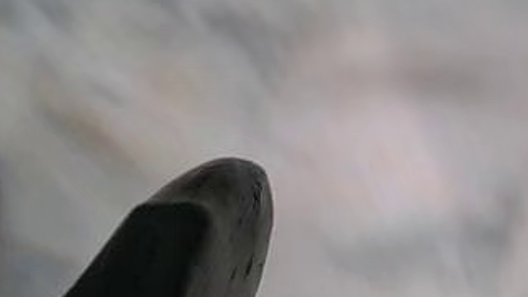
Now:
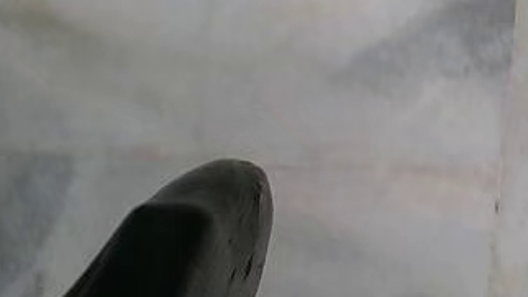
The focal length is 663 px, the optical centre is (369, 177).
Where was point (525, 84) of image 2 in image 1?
out of view
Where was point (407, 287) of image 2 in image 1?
out of view
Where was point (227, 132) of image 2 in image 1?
hidden
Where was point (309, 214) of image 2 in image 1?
out of view
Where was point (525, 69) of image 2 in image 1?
[508, 292]
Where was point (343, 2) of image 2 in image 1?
[362, 191]
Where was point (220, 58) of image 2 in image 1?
hidden
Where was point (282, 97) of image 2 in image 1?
[286, 261]
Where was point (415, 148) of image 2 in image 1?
out of view
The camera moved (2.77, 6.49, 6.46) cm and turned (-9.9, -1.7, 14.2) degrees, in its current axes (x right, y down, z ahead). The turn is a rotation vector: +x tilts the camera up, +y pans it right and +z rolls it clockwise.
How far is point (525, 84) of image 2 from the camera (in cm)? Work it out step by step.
Match in image 1: out of view, so can't triangulate
Depth ≈ 65.0 cm
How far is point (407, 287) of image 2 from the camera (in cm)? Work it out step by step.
Match in image 1: out of view, so can't triangulate
Depth ≈ 64.2 cm
